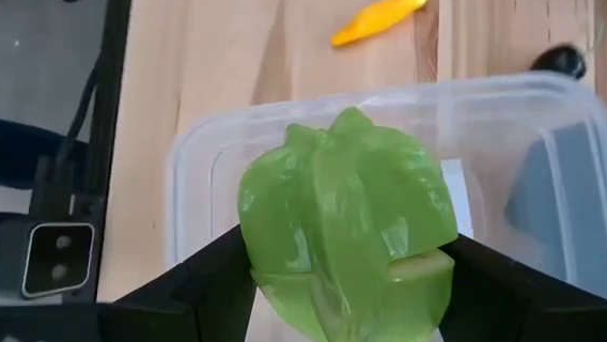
what depth is point (438,92) at
In centimeters, please.
Point (438,92) sits about 12.8 cm away.
distance from camera to point (423,98) (centimeters)?
Looks like 12.8 cm.
Depth estimate for point (240,103), please. In centimeters, please.
23.9 cm or so.
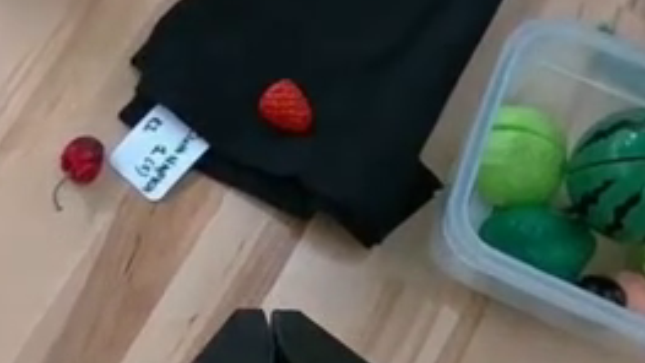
what depth is point (450,91) at
In centimeters, please.
Point (450,91) sits about 43.2 cm away.
distance from camera to point (153,45) (centimeters)?
Looks like 42.0 cm.
Depth estimate for point (386,131), please. In centimeters, please.
41.6 cm or so.
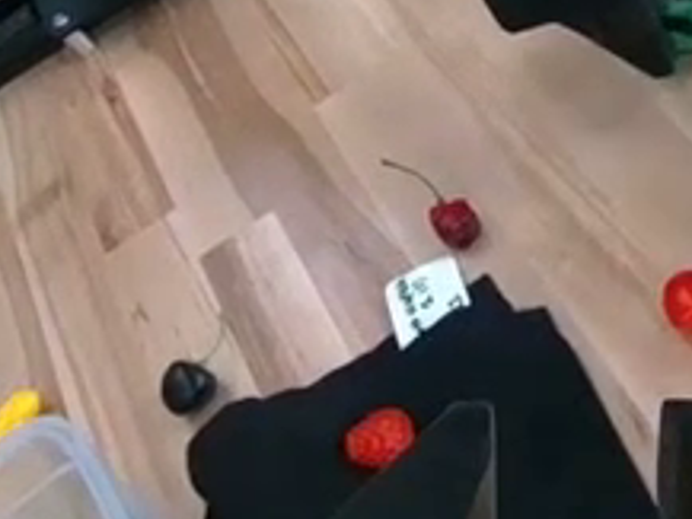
what depth is point (435,329) at
In centimeters, please.
Point (435,329) sits about 43.9 cm away.
distance from camera to point (39,364) (centimeters)?
Looks like 53.8 cm.
Depth estimate for point (613,329), please. In centimeters, please.
41.3 cm or so.
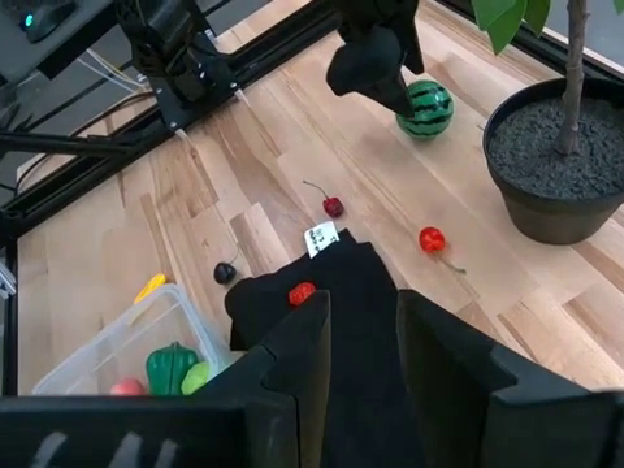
what depth is point (264,174) at
In centimeters, please.
Point (264,174) sits about 54.5 cm away.
distance from camera to point (203,238) (centimeters)?
Looks like 52.7 cm.
Depth estimate for point (310,317), please. In centimeters, please.
8.7 cm or so.
